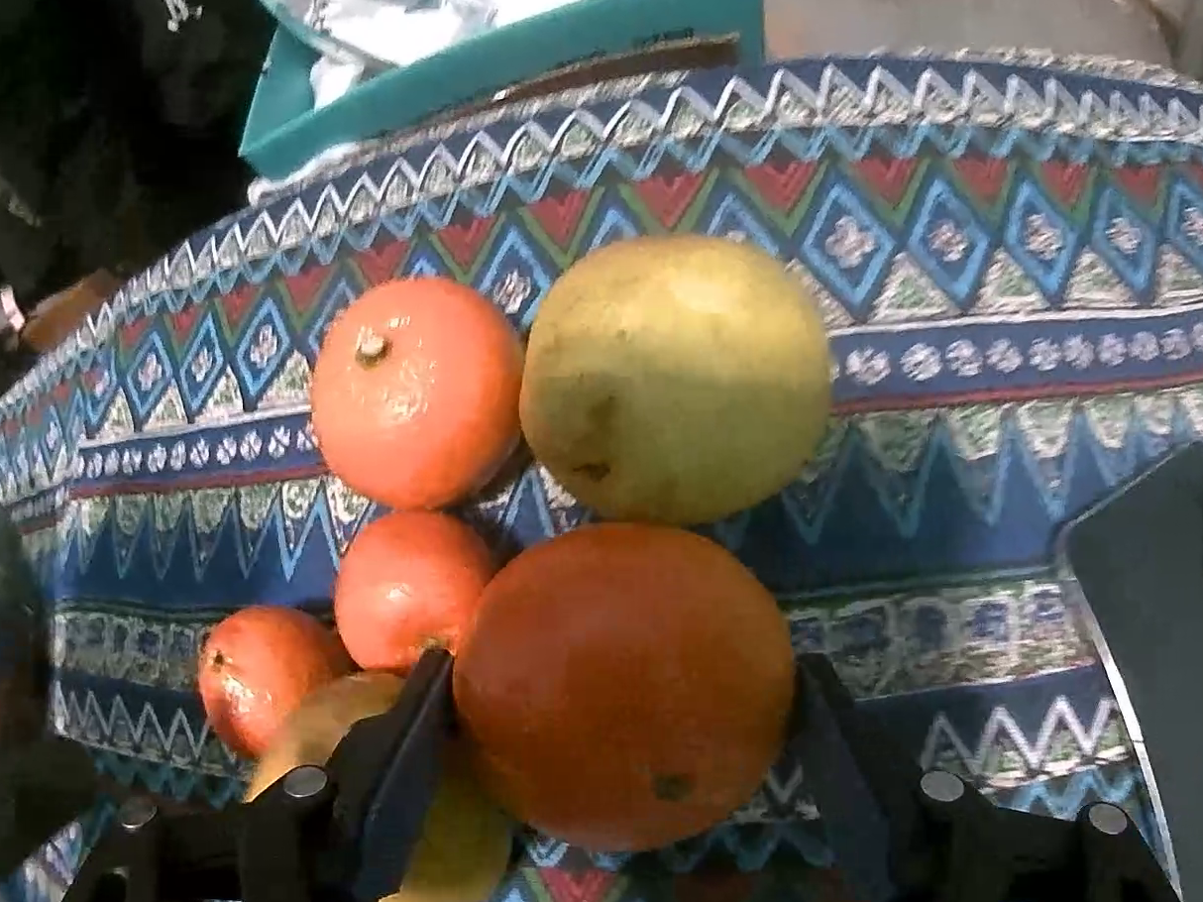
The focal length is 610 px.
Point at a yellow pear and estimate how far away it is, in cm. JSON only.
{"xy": [679, 359], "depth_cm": 11.4}
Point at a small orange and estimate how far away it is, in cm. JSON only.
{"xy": [420, 368], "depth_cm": 13.6}
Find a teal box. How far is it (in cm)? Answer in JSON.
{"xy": [717, 1], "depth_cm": 26.5}
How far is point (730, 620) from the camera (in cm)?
9.6
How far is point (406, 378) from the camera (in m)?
0.136
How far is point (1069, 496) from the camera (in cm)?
14.2
